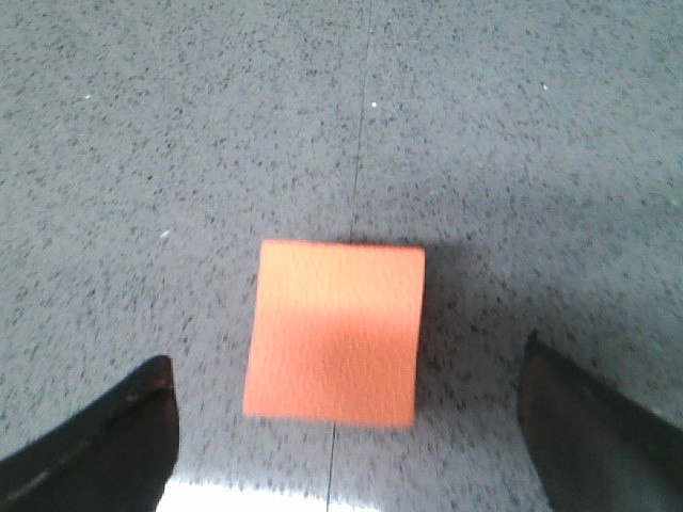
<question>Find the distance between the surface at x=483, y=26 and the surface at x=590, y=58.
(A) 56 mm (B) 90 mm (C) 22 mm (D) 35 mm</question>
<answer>A</answer>
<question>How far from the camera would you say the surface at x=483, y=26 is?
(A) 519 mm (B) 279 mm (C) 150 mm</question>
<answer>B</answer>
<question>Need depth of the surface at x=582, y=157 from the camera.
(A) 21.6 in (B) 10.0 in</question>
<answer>B</answer>
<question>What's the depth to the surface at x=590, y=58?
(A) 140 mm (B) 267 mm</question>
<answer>B</answer>
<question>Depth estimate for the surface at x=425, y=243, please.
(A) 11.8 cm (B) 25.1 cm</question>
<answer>B</answer>
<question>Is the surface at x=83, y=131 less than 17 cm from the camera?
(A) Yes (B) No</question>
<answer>B</answer>
